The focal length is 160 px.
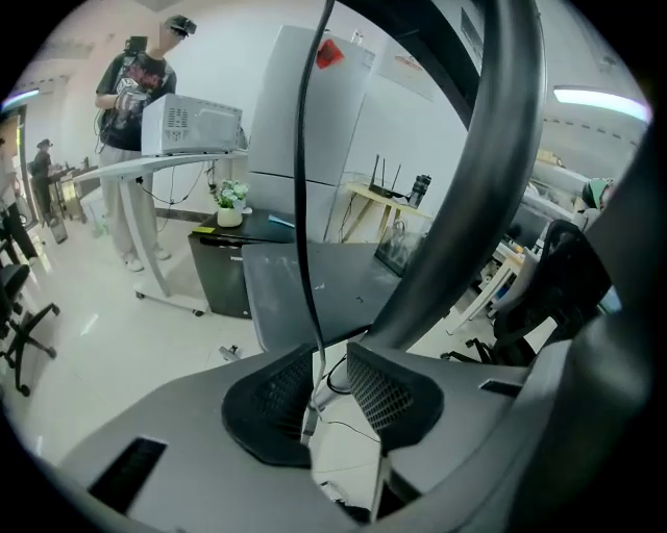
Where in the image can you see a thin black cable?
[303, 208]

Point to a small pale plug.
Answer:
(310, 422)

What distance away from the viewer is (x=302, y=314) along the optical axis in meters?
0.189

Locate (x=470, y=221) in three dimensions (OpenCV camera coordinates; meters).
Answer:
(0.090, -0.027, 0.081)

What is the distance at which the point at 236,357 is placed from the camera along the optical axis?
21.45 inches

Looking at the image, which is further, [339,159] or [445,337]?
[445,337]

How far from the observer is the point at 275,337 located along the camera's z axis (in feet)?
0.504

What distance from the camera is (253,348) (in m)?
0.691

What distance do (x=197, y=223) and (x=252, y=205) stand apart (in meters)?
1.185

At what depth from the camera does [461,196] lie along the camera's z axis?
8.3 cm

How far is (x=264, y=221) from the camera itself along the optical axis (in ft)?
2.380

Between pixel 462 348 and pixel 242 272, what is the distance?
5.358 ft

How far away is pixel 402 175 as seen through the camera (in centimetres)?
120.3

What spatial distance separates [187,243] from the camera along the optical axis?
1.153 metres

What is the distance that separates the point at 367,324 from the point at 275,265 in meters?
0.169

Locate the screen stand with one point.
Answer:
(490, 177)

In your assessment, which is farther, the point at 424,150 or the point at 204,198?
the point at 204,198

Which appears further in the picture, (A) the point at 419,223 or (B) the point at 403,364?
(A) the point at 419,223

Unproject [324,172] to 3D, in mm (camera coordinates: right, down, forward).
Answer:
(-40, -515, 832)

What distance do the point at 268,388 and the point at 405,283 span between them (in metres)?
0.129
